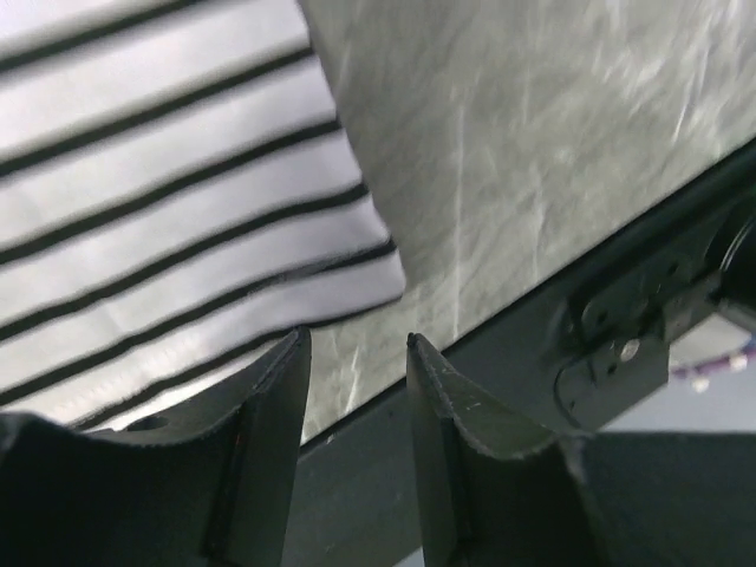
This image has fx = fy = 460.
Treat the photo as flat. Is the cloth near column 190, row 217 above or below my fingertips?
In the photo, the cloth near column 190, row 217 is above the fingertips.
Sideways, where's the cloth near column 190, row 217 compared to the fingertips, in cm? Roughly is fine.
The lateral move that lines the hand up with the cloth near column 190, row 217 is 5 cm left.
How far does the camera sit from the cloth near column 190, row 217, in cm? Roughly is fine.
The picture puts the cloth near column 190, row 217 at a depth of 13 cm.
